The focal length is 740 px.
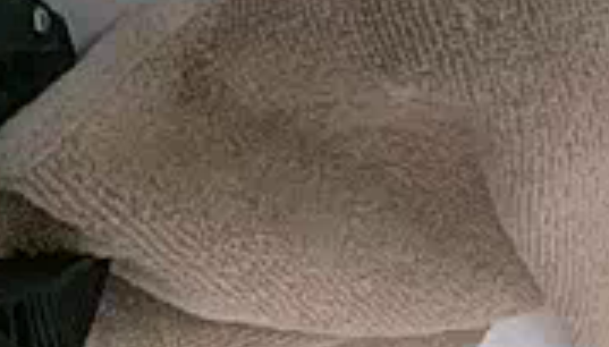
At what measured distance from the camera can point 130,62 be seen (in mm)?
179

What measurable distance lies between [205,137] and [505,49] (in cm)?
8.2

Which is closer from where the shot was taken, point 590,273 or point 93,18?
point 93,18

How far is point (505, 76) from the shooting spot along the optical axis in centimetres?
19.7

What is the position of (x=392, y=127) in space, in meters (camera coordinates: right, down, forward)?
(0.025, -0.013, 0.207)

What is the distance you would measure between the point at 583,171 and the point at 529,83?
3.3cm

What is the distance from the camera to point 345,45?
0.627ft

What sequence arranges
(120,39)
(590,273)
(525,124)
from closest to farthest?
(120,39) → (525,124) → (590,273)

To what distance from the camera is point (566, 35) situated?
0.192 meters

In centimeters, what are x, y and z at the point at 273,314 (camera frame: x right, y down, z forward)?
(-0.8, 3.9, 20.5)

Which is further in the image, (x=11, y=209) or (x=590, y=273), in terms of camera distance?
(x=590, y=273)

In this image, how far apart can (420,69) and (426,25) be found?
0.039 feet

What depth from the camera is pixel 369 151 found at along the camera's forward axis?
20.9cm

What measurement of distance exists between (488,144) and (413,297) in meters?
0.050

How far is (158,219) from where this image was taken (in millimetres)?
184

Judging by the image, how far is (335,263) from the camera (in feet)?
0.669

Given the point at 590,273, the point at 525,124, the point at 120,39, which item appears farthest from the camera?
the point at 590,273

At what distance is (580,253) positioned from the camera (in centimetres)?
21.9

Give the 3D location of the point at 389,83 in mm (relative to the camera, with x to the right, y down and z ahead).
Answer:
(23, -24, 197)

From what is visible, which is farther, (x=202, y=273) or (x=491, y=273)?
(x=491, y=273)

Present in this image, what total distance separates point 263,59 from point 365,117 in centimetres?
3.3

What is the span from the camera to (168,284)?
19.7cm

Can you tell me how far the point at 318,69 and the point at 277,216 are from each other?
0.040m
